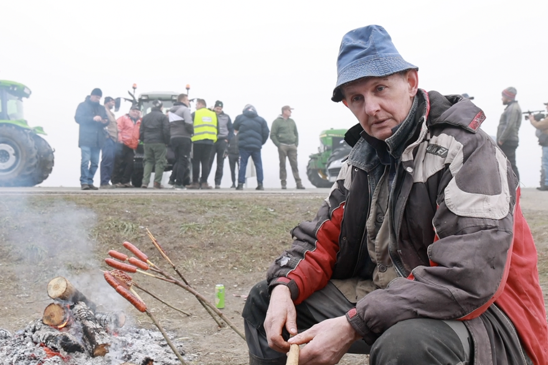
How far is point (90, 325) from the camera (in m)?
3.195
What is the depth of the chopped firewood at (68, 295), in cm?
343.0
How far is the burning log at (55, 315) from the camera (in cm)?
321.3
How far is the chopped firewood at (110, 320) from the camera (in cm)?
361.9
